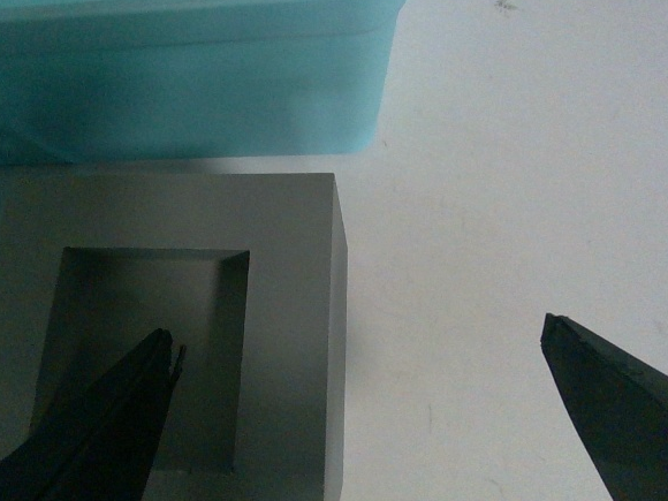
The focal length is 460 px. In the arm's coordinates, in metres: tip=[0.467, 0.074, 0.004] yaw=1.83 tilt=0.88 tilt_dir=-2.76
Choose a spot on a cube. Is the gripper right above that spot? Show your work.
Cube: at (290, 295)
Where the gripper would land: (338, 335)
Gap right in the picture ≈ -0.011 m
Gap up in the picture ≈ 0.009 m
Picture right, in the arm's axes = (cos(yaw), sin(yaw)) = (cos(1.83), sin(1.83)) = (-0.256, 0.967)
Picture up, in the arm's axes = (-sin(yaw), cos(yaw)) = (-0.967, -0.256)
Move = gap right · picture right + gap up · picture up = -0.011 · (-0.256, 0.967) + 0.009 · (-0.967, -0.256) = (-0.006, -0.013) m
Target = tip + move = (0.467, 0.074) + (-0.006, -0.013) = (0.461, 0.061) m
Distance to move = √((-0.006)² + (-0.013)²) = 0.014 m
Lined up (within 0.02 m)? 0.014 < 0.02, so yes
